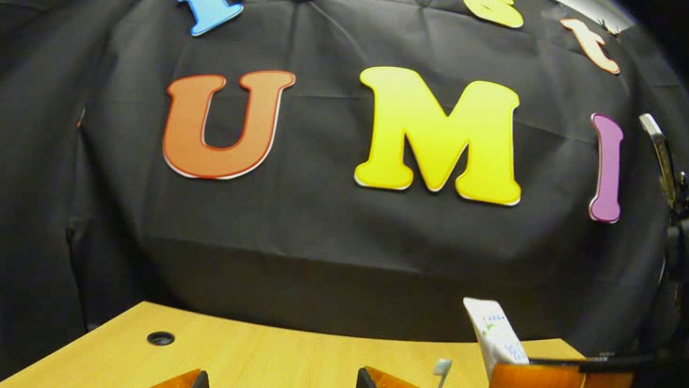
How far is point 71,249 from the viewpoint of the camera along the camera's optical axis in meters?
0.481

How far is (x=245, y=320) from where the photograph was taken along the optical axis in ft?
1.731

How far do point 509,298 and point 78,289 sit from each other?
1004mm

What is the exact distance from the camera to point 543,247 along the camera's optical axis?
1.823 ft

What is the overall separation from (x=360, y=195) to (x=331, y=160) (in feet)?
0.307

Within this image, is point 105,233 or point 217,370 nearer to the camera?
point 217,370

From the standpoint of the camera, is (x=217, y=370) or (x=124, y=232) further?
(x=124, y=232)

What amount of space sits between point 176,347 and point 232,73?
0.652 metres

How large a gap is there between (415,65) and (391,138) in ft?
0.728

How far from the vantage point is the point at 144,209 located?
53.8 cm

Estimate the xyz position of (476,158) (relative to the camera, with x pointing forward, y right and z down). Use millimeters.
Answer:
(578, 272, -92)

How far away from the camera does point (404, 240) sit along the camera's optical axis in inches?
21.74

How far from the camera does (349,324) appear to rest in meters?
0.531

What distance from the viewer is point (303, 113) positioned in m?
0.601

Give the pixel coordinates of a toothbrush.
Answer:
(440, 369)

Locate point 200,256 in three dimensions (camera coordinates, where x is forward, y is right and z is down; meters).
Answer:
(0.530, -0.281, 0.133)

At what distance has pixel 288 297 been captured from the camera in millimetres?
532
